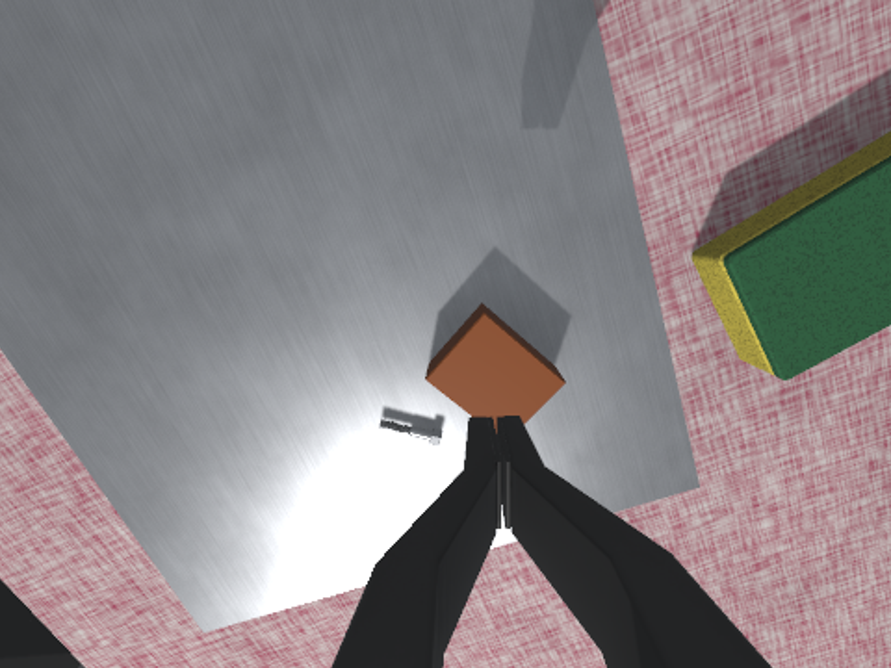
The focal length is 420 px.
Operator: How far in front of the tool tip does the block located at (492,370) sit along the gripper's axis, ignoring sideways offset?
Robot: 0.079 meters
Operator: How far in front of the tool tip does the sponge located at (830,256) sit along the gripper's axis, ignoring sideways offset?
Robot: 0.071 meters
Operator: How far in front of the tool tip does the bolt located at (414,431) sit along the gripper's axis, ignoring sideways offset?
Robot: 0.101 meters
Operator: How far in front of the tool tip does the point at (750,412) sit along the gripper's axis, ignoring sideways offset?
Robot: 0.107 meters
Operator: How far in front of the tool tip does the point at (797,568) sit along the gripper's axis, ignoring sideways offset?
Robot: 0.108 meters
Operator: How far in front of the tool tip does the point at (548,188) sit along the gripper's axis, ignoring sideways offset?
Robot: 0.106 meters
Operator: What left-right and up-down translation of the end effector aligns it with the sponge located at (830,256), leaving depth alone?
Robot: Right by 0.155 meters; up by 0.055 meters
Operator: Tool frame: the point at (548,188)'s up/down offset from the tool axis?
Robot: Up by 0.086 meters
